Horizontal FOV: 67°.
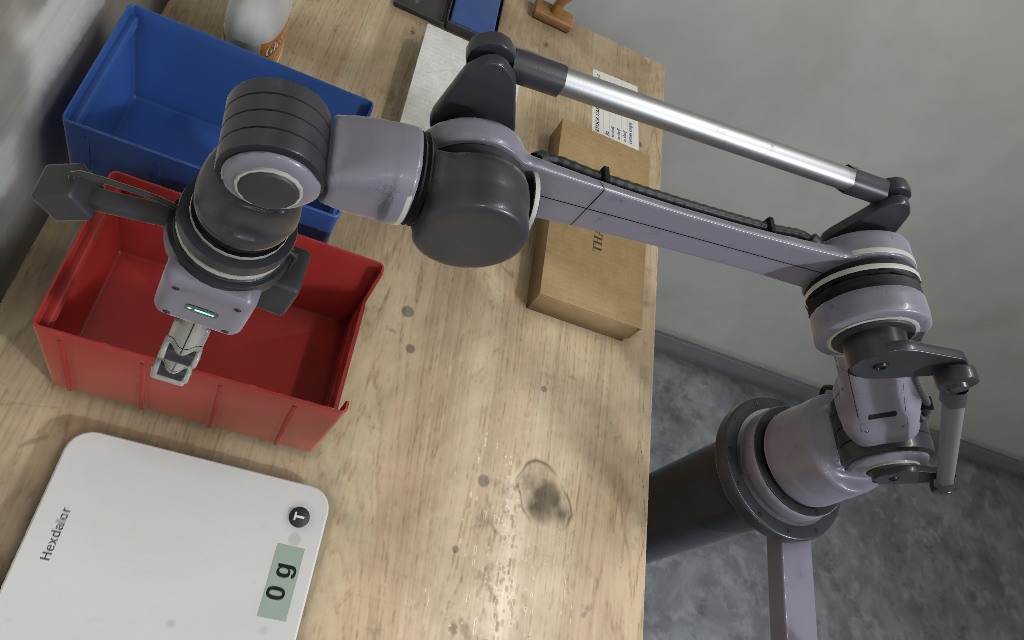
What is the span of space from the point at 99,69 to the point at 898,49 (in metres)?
1.119

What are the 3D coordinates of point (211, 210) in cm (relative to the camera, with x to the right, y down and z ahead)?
(-15.0, -5.5, 38.4)

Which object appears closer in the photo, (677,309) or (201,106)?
(201,106)

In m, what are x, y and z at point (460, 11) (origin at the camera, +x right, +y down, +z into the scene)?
(-0.070, -0.421, 1.048)

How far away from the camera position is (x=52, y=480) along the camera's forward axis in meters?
0.609

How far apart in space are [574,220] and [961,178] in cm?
126.4

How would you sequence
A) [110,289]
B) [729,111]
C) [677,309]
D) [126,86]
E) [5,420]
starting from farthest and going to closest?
[677,309]
[729,111]
[126,86]
[110,289]
[5,420]

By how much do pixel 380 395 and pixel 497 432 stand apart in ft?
0.426

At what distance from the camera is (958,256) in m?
1.603

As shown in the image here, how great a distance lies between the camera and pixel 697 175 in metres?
1.498

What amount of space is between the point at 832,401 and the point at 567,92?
52.7 centimetres

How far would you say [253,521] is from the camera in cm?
65.7

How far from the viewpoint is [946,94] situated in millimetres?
1261

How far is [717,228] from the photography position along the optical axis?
461 mm

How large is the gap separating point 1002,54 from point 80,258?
1291mm

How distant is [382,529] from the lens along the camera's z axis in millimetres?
717

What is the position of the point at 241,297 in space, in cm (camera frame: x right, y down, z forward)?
(-15.1, -1.3, 42.9)

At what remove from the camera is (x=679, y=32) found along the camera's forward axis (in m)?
1.226

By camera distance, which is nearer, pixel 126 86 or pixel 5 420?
pixel 5 420

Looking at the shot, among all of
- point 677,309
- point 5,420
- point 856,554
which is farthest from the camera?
point 856,554

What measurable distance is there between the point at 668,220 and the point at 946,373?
0.213m

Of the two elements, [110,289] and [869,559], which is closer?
[110,289]

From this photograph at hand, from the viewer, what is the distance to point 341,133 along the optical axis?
14.61 inches
